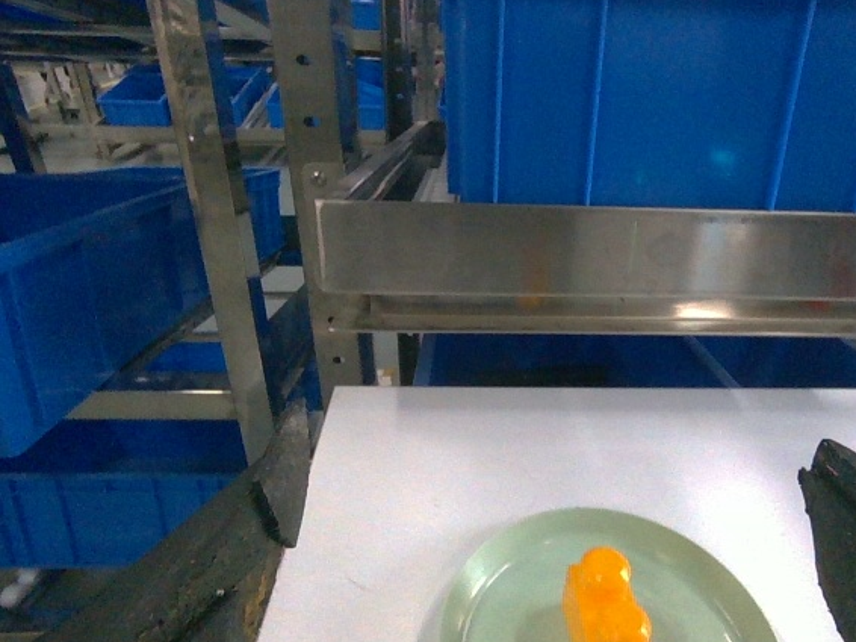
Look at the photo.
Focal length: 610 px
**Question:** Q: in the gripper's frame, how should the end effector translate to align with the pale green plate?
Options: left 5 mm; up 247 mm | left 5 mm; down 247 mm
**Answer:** left 5 mm; down 247 mm

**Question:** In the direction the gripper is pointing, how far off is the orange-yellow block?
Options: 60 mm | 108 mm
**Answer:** 108 mm

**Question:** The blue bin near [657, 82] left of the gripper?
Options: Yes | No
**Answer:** No

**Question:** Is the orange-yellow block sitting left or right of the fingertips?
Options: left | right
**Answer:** right

